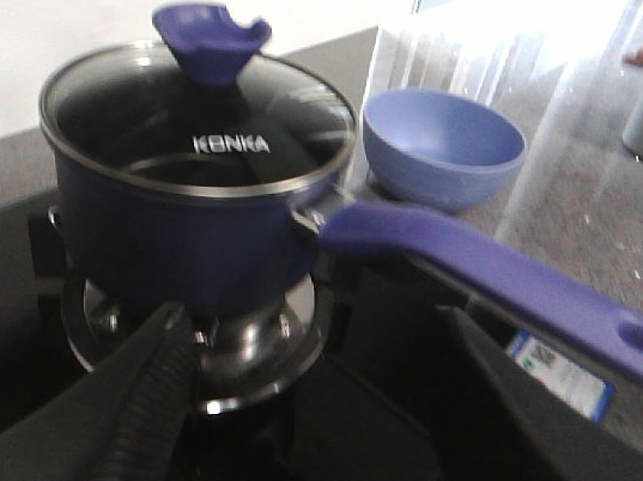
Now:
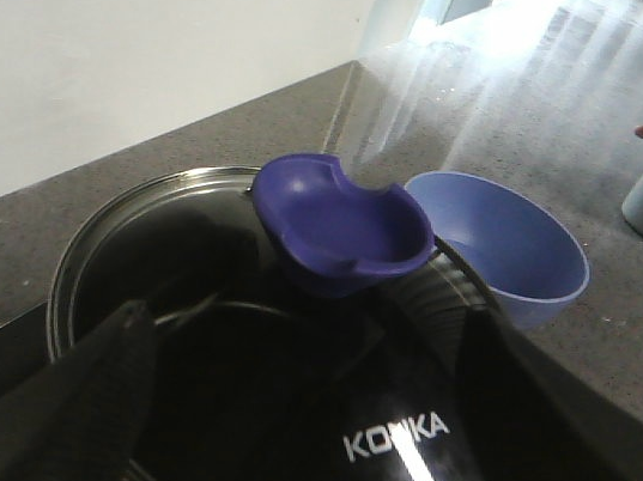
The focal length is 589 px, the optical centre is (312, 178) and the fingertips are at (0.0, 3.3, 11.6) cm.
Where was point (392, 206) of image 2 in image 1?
[254, 30]
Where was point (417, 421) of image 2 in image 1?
[246, 137]
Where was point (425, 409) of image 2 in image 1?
[254, 133]
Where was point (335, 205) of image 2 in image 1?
[217, 33]
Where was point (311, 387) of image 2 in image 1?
[182, 119]
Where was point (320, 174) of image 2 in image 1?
[209, 14]
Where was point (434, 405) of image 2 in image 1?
[261, 133]
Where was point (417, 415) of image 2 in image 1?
[246, 135]
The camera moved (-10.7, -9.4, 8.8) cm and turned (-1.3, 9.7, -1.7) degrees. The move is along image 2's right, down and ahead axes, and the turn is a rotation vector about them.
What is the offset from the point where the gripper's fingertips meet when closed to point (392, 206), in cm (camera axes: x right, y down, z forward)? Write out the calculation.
Match in image 1: (254, 30)
Lens distortion: small
Corrected for the turn = (254, 30) rotated by (1.3, -9.7, 1.7) degrees = (155, 8)
Disparity in x = 155 - 392 = -237 px
Pixels from centre = 155 - 312 = -157 px
Depth = (focal length * move right - pixels from centre * move ahead) / disparity = (589 * (-10.7) - (-157) * 8.8) / (-237) = (-6302.3 - (-1381.6)) / (-237) = -4920.7 / (-237) = 20.8 cm
Right of the camera = (x - centre x) * depth / focal length = (392 - 312) * 20.8 / 589 = 2.8 cm
Down from the camera = (y - centre y) * depth / focal length = (206 - 178) * 20.8 / 589 = 1.0 cm
From the fingertips = (right, down, depth) - fingertips = (2.8, 1.0, 20.8) - (0.0, 3.3, 11.6) = (2.8, -2.3, 9.2) cm
Between the fingers? no
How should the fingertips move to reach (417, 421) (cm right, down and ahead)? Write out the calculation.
Match in image 1: (246, 137)
Lens distortion: small
Corrected for the turn = (246, 137) rotated by (1.3, -9.7, 1.7) degrees = (143, 118)
Disparity in y = 118 - 421 = -303 px
Pixels from centre = 118 - 178 = -60 px
Depth = (focal length * move down - pixels from centre * move ahead) / disparity = (589 * (-9.4) - (-60) * 8.8) / (-303) = (-5536.6 - (-528)) / (-303) = -5008.6 / (-303) = 16.5 cm
Right of the camera = (x - centre x) * depth / focal length = (417 - 312) * 16.5 / 589 = 2.9 cm
Down from the camera = (y - centre y) * depth / focal length = (421 - 178) * 16.5 / 589 = 6.8 cm
From the fingertips = (right, down, depth) - fingertips = (2.9, 6.8, 16.5) - (0.0, 3.3, 11.6) = (2.9, 3.5, 4.9) cm
Between the fingers? no
